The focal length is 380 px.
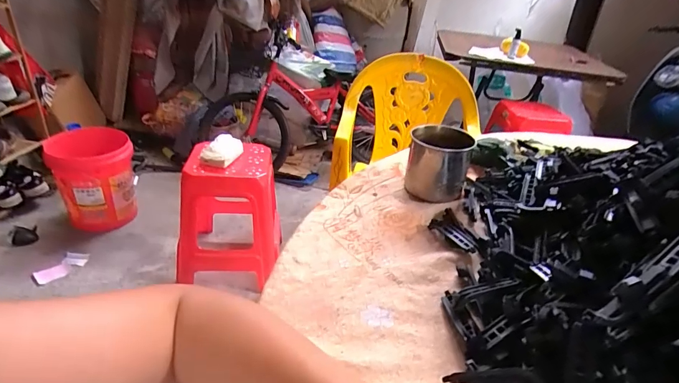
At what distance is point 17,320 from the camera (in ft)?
0.738

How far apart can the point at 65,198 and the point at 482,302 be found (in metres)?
1.532

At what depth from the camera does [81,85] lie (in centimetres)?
163.4

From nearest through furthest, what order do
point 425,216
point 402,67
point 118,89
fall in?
point 425,216 → point 402,67 → point 118,89

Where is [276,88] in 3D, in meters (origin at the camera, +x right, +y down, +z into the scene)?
(-0.346, -0.562, 2.081)

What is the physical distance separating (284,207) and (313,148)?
52.6 centimetres

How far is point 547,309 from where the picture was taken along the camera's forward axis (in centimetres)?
32.7

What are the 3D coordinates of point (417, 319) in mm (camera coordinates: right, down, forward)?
(79, 129, 383)

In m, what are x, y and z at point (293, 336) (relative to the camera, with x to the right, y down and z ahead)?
(-0.035, 0.110, 0.287)

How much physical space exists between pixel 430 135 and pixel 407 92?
1.082m

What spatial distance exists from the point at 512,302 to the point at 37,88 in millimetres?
1760

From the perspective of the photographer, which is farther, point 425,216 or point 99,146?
point 99,146

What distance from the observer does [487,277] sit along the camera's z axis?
1.409 feet

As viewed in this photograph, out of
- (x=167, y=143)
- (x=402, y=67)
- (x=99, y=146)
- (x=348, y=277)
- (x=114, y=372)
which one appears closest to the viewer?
(x=114, y=372)

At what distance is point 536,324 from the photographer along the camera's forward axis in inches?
13.11

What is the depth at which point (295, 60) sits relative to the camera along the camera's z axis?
2226mm

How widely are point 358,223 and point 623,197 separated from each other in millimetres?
296

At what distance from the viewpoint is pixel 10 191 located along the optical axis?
1.437 meters

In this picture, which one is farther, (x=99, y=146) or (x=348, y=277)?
(x=99, y=146)

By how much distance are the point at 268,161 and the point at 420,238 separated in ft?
3.168

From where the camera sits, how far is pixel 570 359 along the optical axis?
0.295 m

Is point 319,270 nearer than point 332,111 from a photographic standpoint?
Yes

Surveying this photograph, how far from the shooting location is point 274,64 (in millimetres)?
1885
